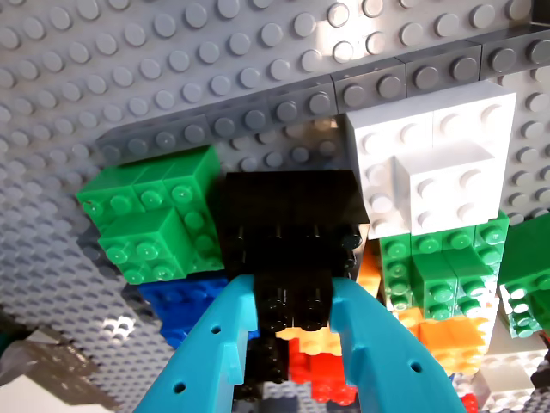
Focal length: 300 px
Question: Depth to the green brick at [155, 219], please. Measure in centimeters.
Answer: 6.8 cm

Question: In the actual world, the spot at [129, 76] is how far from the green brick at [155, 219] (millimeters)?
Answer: 35 mm

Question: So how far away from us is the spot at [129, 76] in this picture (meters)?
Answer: 0.071 m

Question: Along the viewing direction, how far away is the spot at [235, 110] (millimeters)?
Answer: 67 mm

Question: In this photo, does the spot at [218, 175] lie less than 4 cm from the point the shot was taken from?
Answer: no

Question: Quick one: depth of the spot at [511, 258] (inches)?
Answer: 3.4 in

